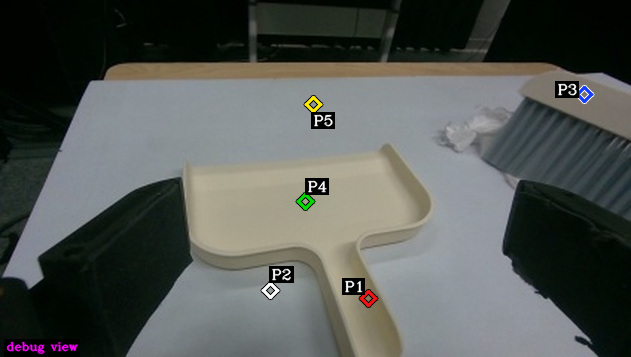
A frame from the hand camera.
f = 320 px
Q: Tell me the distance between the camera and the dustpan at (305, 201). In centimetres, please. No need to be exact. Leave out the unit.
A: 25
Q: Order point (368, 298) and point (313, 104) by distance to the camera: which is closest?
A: point (368, 298)
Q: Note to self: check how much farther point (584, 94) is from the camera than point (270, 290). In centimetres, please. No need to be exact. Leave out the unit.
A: 7
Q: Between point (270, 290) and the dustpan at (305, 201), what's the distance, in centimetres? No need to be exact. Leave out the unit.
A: 8
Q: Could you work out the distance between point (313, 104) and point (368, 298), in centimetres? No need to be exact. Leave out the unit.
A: 23
